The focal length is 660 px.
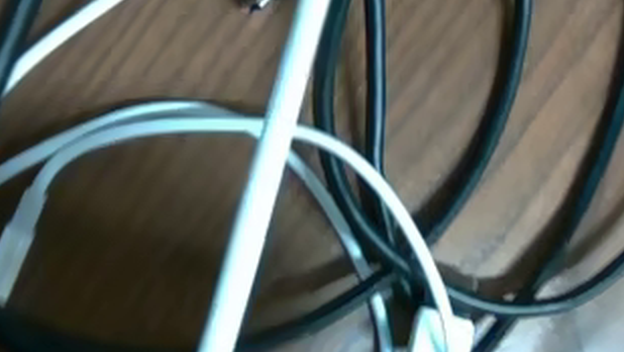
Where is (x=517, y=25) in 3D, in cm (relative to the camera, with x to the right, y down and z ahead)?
(5.2, -3.8, 16.5)

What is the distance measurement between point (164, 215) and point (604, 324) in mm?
115

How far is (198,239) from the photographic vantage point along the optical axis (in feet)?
0.49

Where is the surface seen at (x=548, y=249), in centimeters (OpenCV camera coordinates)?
(6.1, 1.9, 16.3)

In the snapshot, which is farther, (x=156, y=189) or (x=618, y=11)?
(x=618, y=11)

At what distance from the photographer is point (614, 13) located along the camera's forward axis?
0.567 ft

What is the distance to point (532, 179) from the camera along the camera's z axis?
6.47 inches

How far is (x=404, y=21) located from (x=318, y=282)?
2.61 inches

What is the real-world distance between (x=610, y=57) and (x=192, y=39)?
107mm

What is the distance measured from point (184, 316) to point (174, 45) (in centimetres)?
6.0

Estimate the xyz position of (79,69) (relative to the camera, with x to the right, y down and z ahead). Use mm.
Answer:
(-49, -22, 149)

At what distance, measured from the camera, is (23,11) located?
0.15m

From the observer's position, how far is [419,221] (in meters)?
0.16

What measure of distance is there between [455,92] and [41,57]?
0.09 metres

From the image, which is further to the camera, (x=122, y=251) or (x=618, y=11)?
(x=618, y=11)

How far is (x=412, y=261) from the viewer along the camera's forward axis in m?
0.15

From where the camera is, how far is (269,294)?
15.1cm

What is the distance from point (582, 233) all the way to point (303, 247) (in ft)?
0.24

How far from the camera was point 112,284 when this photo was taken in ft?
0.48

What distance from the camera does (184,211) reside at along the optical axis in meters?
0.15
